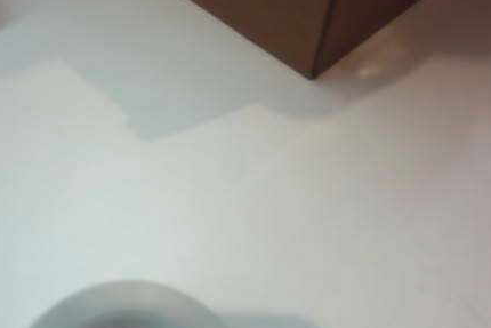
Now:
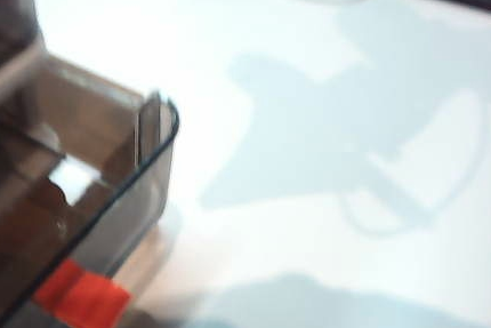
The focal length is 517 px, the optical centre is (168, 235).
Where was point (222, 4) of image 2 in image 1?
out of view
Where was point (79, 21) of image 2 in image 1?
out of view
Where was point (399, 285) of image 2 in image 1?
out of view
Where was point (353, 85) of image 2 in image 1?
out of view
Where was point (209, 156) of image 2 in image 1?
out of view
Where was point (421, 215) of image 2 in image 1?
out of view
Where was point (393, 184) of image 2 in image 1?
out of view
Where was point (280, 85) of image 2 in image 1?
out of view
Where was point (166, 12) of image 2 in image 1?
out of view
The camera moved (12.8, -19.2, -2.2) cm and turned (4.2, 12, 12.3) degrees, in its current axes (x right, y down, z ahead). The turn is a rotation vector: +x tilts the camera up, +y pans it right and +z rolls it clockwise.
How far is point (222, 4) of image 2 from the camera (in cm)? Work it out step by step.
Match in image 1: out of view, so can't triangulate
Estimated depth ≈ 44.4 cm
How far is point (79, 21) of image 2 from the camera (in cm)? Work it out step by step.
Match in image 1: out of view, so can't triangulate
Estimated depth ≈ 42.1 cm
